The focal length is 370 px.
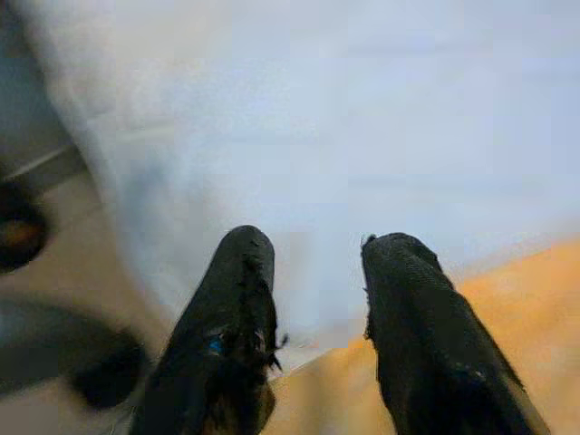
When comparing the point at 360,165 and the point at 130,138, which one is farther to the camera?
the point at 130,138

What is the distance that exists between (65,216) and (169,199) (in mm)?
806

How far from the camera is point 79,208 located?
2.963ft

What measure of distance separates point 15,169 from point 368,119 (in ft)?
3.23

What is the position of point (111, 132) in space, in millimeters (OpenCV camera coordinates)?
(-140, -65, 290)

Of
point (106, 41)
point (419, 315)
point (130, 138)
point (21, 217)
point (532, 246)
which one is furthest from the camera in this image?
point (21, 217)

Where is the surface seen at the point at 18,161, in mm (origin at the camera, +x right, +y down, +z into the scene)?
(-650, -127, 881)

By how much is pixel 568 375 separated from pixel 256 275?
4.72 inches

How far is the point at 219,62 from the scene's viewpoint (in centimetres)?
27.3

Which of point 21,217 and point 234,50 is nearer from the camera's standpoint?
point 234,50

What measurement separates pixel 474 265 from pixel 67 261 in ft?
3.14

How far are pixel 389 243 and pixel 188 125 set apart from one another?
198 mm

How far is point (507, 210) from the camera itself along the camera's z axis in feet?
0.54

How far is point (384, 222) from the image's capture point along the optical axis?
174 mm

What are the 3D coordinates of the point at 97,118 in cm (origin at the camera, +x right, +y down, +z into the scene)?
(-16.1, -8.1, 30.8)

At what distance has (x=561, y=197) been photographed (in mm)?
163

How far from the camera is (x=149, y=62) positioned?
29.6cm

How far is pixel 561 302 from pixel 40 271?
3.386ft

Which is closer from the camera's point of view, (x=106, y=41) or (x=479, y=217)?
(x=479, y=217)

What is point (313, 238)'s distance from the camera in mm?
180

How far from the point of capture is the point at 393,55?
0.795ft

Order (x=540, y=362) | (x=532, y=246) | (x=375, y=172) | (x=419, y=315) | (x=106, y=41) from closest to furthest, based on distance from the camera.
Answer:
(x=419, y=315)
(x=540, y=362)
(x=532, y=246)
(x=375, y=172)
(x=106, y=41)

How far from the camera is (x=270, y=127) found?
227 millimetres
